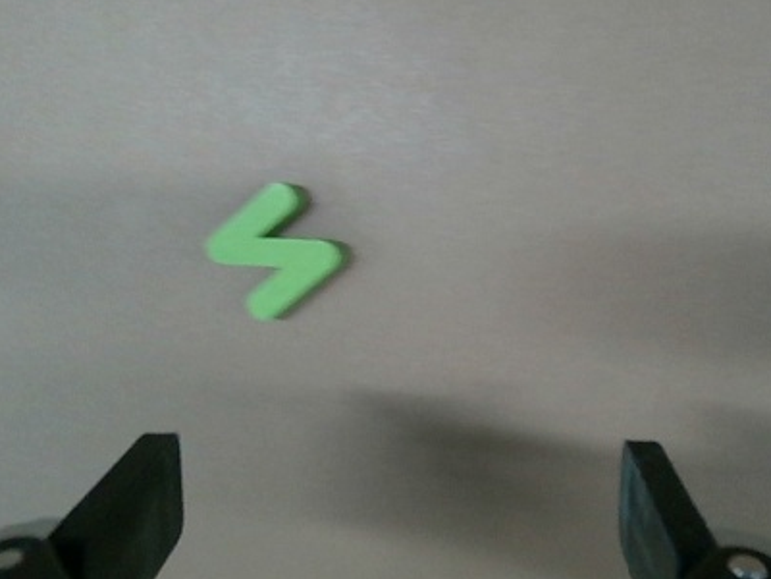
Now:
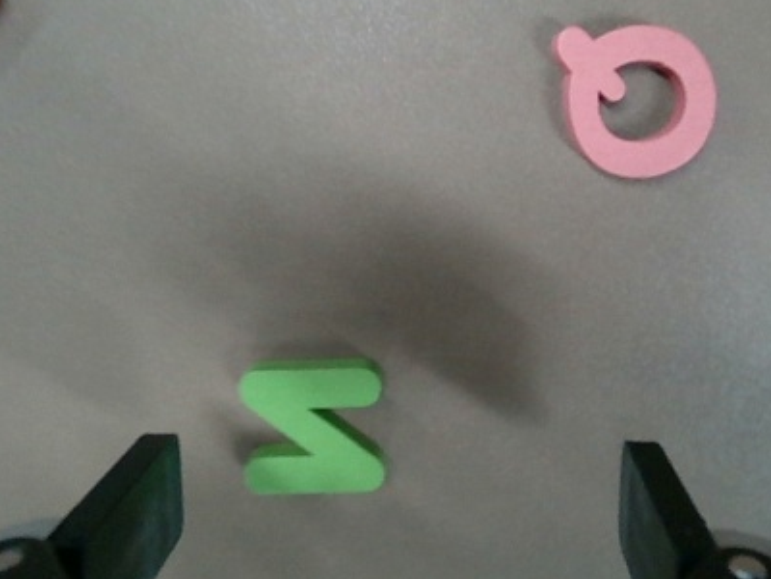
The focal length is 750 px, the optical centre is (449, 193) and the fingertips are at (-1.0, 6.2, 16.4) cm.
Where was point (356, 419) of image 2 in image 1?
[308, 230]
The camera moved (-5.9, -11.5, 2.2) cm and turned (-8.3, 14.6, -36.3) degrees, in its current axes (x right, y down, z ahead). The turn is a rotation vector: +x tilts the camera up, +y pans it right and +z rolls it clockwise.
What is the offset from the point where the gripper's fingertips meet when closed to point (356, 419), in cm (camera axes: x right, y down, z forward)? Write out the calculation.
In image 1: (308, 230)
Lens distortion: small
With the camera's turn undone = (308, 230) rotated by (8.3, -14.6, 36.3) degrees = (147, -36)
Disparity in y = -36 − 419 = -455 px
Pixels from centre = -36 − 193 = -229 px
Depth = (focal length × move down − pixels from centre × move ahead) / disparity = (750 × (-11.5) − (-229) × 2.2) / (-455) = (-8625 − (-503.8)) / (-455) = -8121.2 / (-455) = 17.8 cm
Right of the camera = (x − centre x) × depth / focal length = (356 − 449) × 17.8 / 750 = -2.2 cm
Down from the camera = (y − centre y) × depth / focal length = (419 − 193) × 17.8 / 750 = 5.4 cm
From the fingertips = (right, down, depth) − fingertips = (-2.2, 5.4, 17.8) − (-1.0, 6.2, 16.4) = (-1.2, -0.8, 1.4) cm
If I closed now, would that point be between the fingertips? maybe
